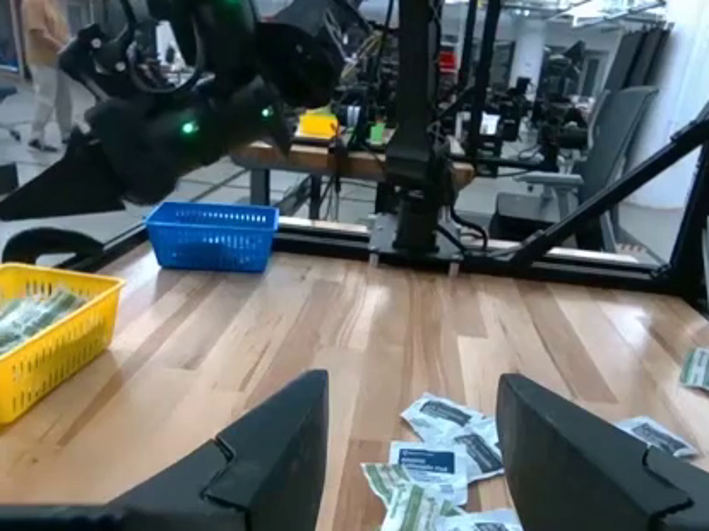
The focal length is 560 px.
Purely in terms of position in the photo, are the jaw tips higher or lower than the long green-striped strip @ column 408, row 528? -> In the photo, the jaw tips appear higher than the long green-striped strip @ column 408, row 528.
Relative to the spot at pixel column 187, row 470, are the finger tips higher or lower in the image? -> In the image, the finger tips appear higher than the spot at pixel column 187, row 470.
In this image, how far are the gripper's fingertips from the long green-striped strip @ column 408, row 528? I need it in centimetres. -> About 22.8 cm straight-line.
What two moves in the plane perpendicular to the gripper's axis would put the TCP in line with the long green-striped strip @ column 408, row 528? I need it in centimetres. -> It's 1.0 cm right and 16.6 cm down in the gripper's frame.
